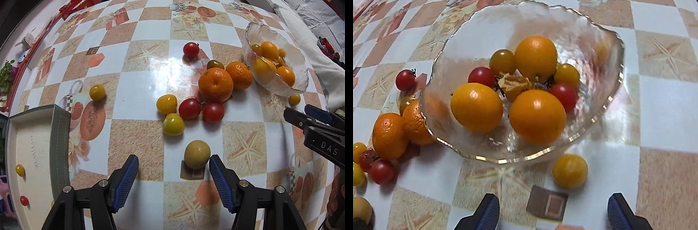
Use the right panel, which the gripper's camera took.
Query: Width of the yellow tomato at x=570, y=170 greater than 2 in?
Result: Nope
